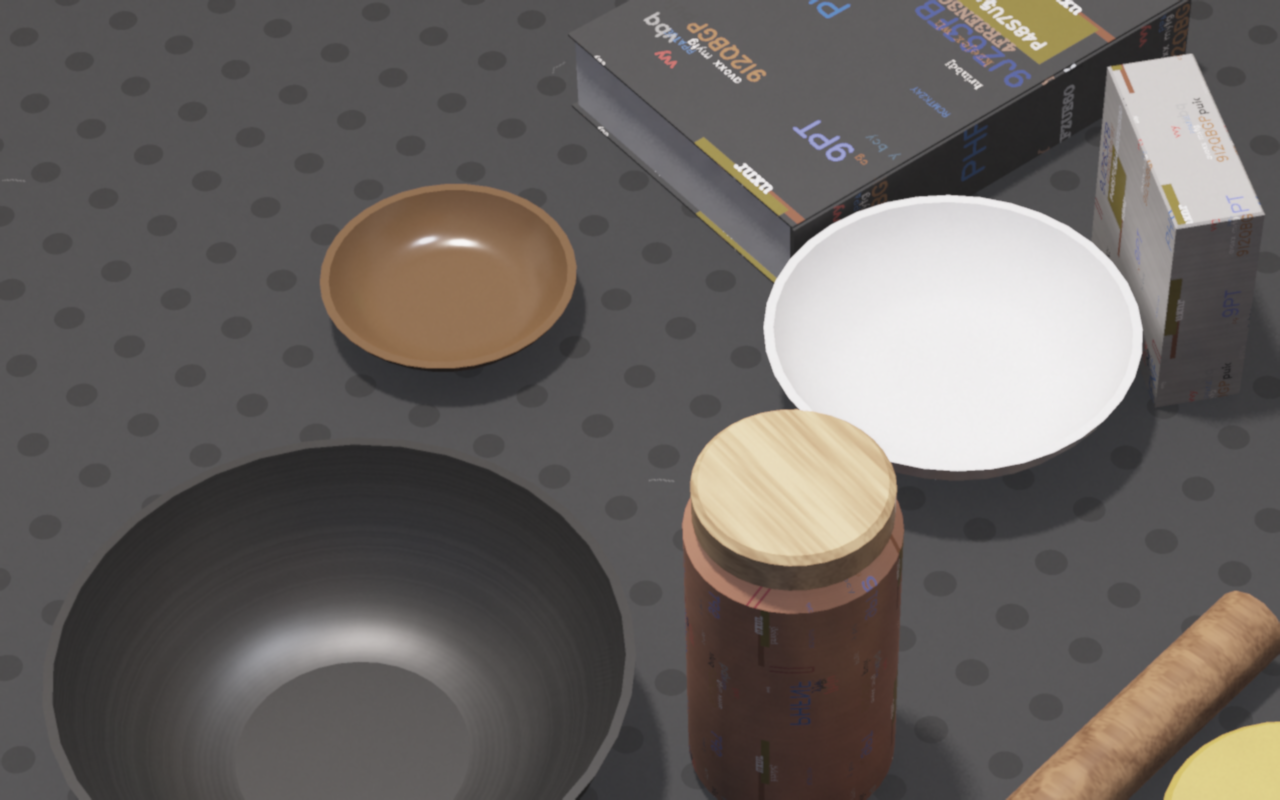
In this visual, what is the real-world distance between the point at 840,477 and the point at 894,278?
8.83 inches

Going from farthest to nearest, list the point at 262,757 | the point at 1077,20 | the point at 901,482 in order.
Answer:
the point at 1077,20, the point at 901,482, the point at 262,757

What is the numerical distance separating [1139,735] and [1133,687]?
0.062 feet

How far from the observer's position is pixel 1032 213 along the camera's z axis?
1236 mm

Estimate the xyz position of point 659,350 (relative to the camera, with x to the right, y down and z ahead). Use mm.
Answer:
(7, -17, 1240)

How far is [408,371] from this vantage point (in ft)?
4.06

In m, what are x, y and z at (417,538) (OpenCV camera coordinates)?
(-0.071, 0.044, 1.155)

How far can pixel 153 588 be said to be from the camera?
3.723ft

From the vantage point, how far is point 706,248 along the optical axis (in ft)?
4.17

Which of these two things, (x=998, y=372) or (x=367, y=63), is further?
(x=367, y=63)

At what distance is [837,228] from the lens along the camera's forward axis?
123.3 centimetres

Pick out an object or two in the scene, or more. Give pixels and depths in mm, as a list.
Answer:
- box [1178, 226]: 1153 mm
- jar [792, 609]: 1024 mm

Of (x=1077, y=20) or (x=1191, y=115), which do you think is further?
(x=1077, y=20)

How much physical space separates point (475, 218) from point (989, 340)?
0.18 metres

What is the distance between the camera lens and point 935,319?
1.24m

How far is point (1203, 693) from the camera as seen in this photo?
1109mm

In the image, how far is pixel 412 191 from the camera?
1.27 m

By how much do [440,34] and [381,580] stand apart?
0.27 metres
